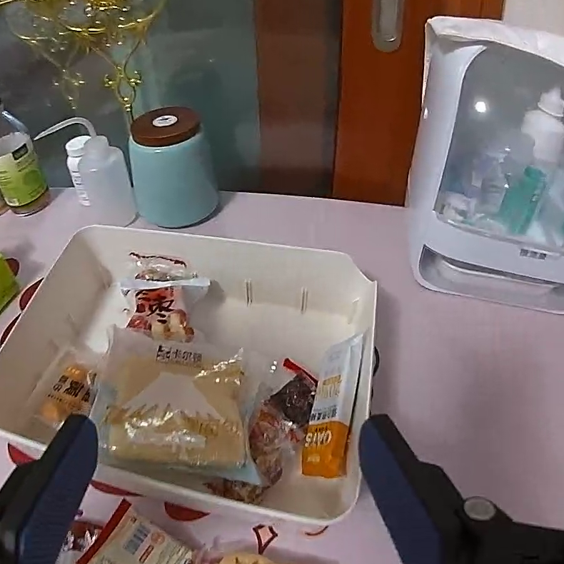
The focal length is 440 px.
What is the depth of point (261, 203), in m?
0.602
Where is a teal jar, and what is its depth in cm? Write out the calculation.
Pixel: (173, 171)
Endpoints: (132, 175), (211, 159)
Apparent size = sqrt((211 - 132)**2 + (175 - 159)**2) = 81 px
Physical size ~ 10.1 cm
Depth = focal length * physical size / apparent size = 440 * 10.1 / 81 = 54.9 cm
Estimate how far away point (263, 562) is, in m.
0.293
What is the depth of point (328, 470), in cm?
31.8
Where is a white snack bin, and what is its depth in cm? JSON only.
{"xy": [275, 300], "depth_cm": 46.6}
